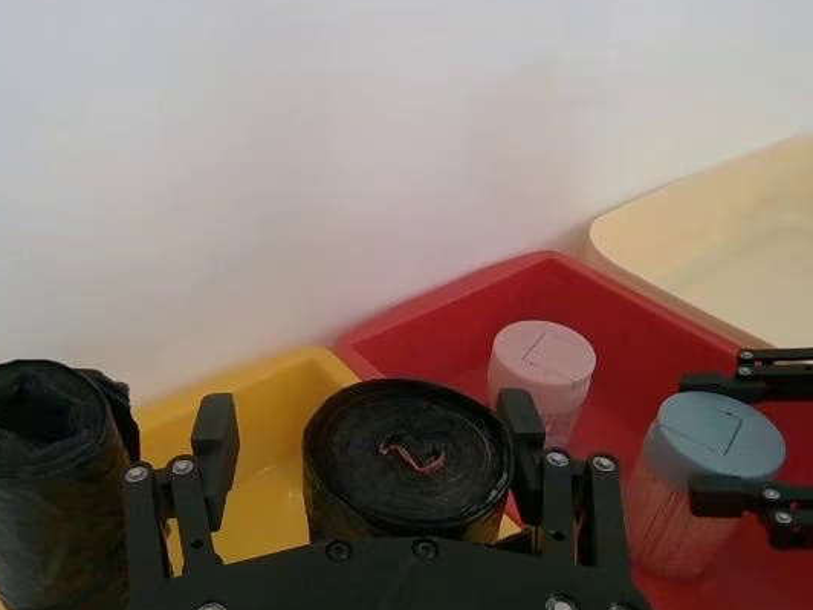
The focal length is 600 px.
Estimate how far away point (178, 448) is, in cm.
28.8
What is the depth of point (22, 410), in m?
0.159
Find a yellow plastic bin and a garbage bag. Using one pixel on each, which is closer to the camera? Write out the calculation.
Yellow plastic bin: pixel (280, 392), depth ~ 31.4 cm
Garbage bag: pixel (405, 457), depth ~ 13.8 cm
Depths: 13.8 < 31.4
Answer: garbage bag
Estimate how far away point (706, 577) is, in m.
0.287
